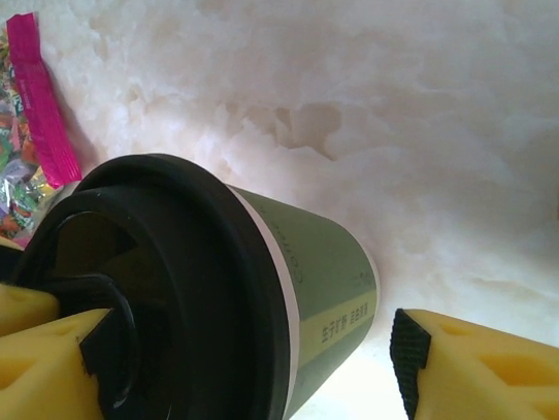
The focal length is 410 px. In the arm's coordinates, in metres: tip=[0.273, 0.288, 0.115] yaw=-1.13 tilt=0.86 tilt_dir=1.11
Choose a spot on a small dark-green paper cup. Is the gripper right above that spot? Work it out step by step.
Small dark-green paper cup: pixel (323, 280)
Spot straight below the gripper: (258, 330)
Gap right in the image ≈ 0.006 m
Gap up in the image ≈ 0.010 m
Image right, in the arm's axes = (cos(yaw), sin(yaw)) = (cos(-1.13), sin(-1.13)) = (0.427, -0.904)
Image up, in the arm's axes = (-sin(yaw), cos(yaw)) = (0.904, 0.427)
Move = gap right × image right + gap up × image up = 0.006 × (0.427, -0.904) + 0.010 × (0.904, 0.427) = (0.012, -0.001) m
Goal = tip + move = (0.273, 0.288) + (0.012, -0.001) = (0.285, 0.287) m
Distance to move = √(0.012² + (-0.001)²) = 0.012 m
Lined up (within 0.02 m)? 0.012 < 0.02, so yes
